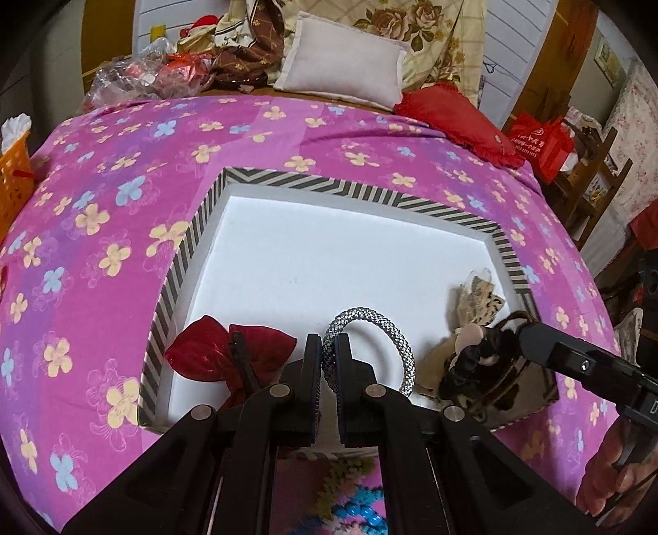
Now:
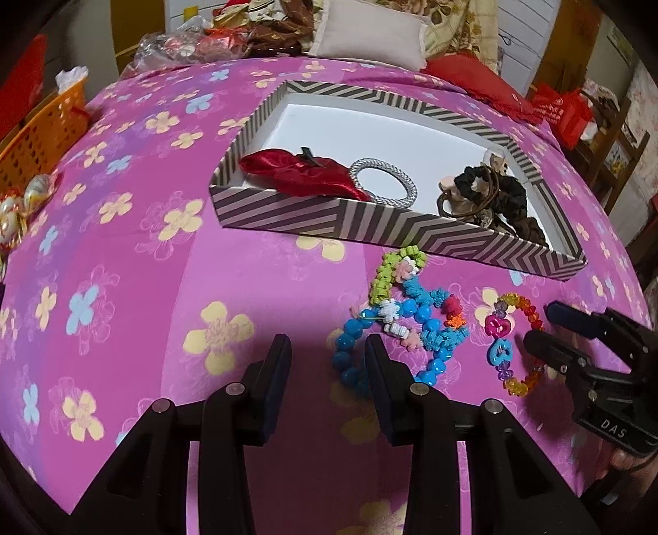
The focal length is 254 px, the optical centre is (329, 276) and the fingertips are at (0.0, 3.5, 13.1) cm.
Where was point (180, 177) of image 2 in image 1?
[112, 332]
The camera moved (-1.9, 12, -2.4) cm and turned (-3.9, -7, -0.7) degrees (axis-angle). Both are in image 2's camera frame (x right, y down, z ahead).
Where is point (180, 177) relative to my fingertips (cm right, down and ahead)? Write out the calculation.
Match in image 1: (112, 332)
Lens distortion: too large to triangulate
Estimated depth ≈ 18.4 cm
Right of the camera ≈ -13.2 cm
Down from the camera ≈ -8.8 cm
Offset = (right, down, depth) - fingertips = (-13.2, -8.8, 18.4) - (0.0, 3.5, 13.1) = (-13.2, -12.3, 5.3) cm
Between the fingers? no
